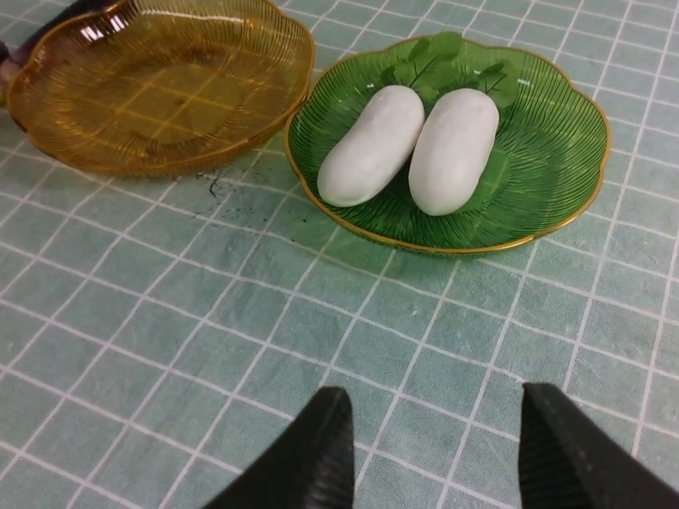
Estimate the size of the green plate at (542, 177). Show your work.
Actual size ≈ 24.8 cm
Opposite edges: (299, 109), (602, 182)
Apparent size = √((602 - 299)² + (182 - 109)²) = 312 px
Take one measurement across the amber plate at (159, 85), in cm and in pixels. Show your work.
Actual size ≈ 23.9 cm
Opposite edges: (10, 88), (307, 88)
Apparent size = 307 - 10 = 297 px
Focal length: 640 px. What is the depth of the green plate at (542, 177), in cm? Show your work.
Depth = focal length · actual size / apparent size = 640 · 24.8 / 312 = 50.9 cm
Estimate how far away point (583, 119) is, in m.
0.53
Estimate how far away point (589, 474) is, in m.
0.08
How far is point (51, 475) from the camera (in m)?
0.38
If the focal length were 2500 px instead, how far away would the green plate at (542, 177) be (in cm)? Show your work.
Depth = focal length · actual size / apparent size = 2500 · 24.8 / 312 = 198.7 cm
